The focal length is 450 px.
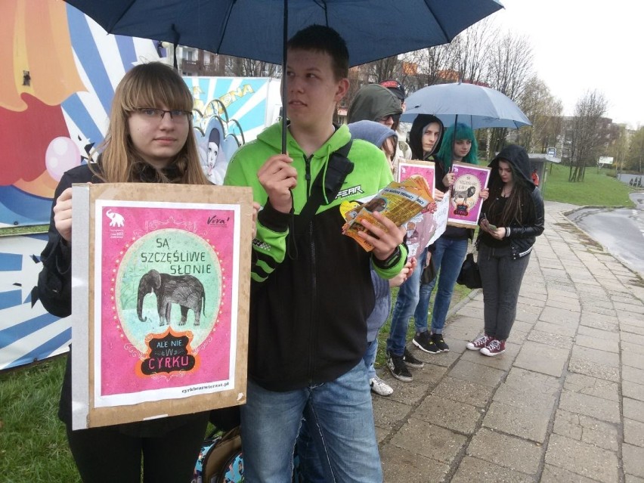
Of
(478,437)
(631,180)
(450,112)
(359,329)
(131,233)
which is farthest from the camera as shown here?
(631,180)

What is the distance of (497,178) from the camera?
4309 mm

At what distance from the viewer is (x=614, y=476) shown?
2820 mm

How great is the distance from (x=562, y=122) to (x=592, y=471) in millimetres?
51310

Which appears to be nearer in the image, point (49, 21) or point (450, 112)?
point (49, 21)

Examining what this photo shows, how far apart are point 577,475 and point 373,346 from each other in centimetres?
147

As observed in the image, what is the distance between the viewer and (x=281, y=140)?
160cm

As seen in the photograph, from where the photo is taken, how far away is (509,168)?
4160 mm

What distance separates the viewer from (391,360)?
392 centimetres

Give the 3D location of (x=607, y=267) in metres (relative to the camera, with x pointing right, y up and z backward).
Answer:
(6.06, -0.55, -9.52)

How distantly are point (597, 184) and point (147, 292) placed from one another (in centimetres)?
4678

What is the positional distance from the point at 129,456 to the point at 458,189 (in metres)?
3.36

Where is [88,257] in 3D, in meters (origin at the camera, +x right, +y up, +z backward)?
(-0.59, -0.04, -1.13)

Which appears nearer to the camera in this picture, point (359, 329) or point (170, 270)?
point (170, 270)

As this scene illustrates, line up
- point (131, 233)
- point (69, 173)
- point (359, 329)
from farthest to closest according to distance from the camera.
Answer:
point (359, 329) > point (69, 173) > point (131, 233)

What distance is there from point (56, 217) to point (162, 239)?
0.33 metres

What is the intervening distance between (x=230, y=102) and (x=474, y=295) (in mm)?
4629

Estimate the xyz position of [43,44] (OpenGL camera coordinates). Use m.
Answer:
(-1.95, 1.38, -3.14)

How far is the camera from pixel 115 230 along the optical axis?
1.15 meters

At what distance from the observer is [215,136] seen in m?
6.89

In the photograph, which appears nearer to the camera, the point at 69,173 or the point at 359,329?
the point at 69,173

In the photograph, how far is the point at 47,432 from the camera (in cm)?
271
